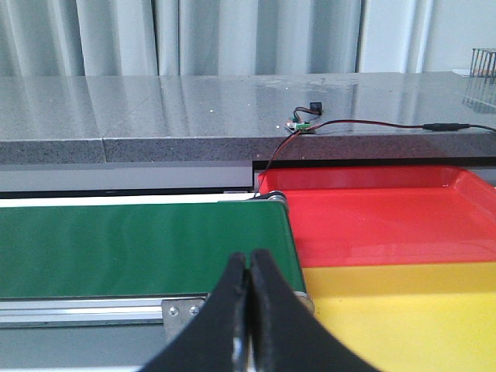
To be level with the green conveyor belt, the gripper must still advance 8.0 inches.
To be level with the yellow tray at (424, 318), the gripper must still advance 7.6 inches.
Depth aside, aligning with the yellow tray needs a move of 6.4 inches to the right and 7.0 inches down.
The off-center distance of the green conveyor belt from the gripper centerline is 3.8 inches to the left.
